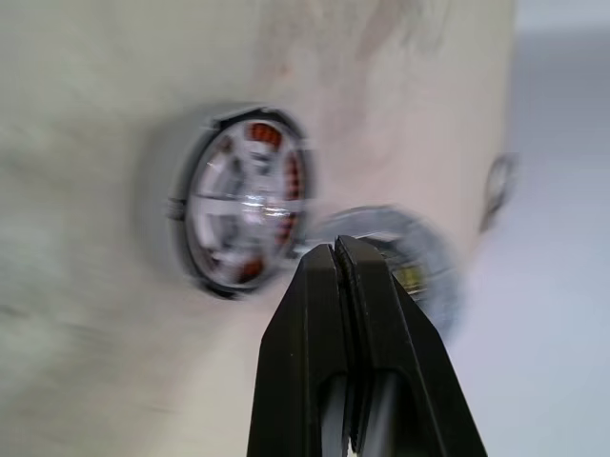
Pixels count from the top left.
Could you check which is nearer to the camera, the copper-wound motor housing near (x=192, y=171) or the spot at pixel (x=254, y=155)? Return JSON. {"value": "copper-wound motor housing near (x=192, y=171)"}
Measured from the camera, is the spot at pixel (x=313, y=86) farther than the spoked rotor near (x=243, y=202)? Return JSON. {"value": true}
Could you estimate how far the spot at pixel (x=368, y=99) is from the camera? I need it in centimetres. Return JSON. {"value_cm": 29.2}
